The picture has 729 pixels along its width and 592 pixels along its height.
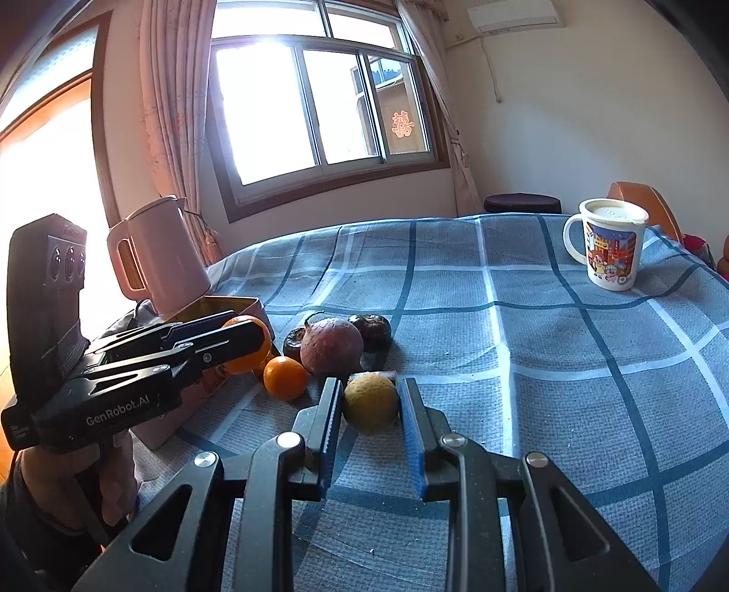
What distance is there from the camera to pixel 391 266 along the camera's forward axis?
0.391 m

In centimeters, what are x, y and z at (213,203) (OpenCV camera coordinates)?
(-68.6, -49.1, 103.6)

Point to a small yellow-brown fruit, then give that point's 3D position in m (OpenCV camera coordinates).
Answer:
[372,403], at (0.002, 0.036, 0.109)

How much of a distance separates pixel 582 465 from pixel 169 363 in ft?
0.740

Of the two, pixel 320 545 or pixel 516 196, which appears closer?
pixel 320 545

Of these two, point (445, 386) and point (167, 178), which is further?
point (167, 178)

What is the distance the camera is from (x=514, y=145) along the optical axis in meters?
1.792

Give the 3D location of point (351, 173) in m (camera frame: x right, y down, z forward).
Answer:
(-0.095, -0.837, 1.517)

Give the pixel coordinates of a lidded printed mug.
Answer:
(611, 248)

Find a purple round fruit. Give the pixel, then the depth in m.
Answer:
(331, 346), 0.201 m

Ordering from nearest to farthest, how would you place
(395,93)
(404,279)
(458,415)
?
(458,415)
(404,279)
(395,93)

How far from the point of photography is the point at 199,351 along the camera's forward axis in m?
0.122

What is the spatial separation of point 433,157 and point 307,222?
51.63 inches

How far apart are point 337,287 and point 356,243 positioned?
4.06 inches

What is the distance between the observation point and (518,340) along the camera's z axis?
0.679ft

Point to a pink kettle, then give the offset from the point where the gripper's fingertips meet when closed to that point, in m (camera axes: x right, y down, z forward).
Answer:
(160,255), offset (-0.393, -0.146, 0.284)

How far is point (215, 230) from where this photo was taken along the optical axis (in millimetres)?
1001

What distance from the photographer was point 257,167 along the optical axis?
1.208 meters

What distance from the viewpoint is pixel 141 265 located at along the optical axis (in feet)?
1.333

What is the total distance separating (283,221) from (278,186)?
201 mm

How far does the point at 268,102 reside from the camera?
111.3 centimetres
